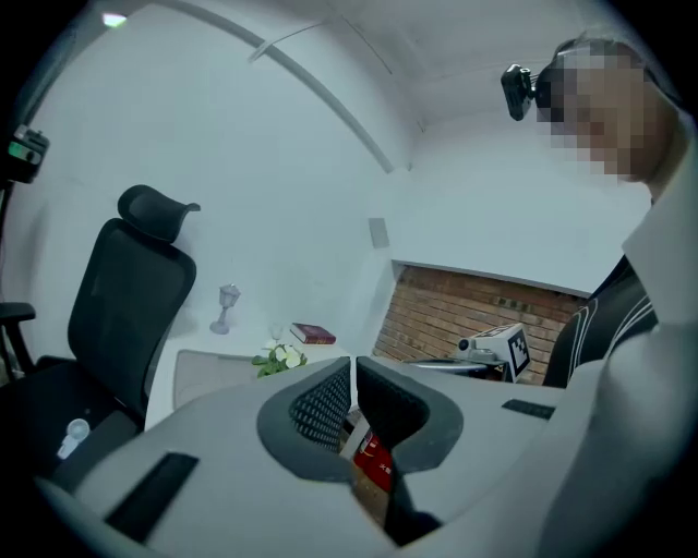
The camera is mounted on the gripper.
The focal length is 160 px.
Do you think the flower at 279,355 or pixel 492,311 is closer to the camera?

The flower at 279,355 sits closer.

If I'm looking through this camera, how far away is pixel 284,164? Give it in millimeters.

Around 683 mm.

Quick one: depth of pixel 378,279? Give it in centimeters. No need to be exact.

Depth: 110 cm.

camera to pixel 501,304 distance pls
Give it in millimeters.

Close to 715 mm.

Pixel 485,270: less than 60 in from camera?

Yes.

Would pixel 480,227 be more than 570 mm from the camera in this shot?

Yes.

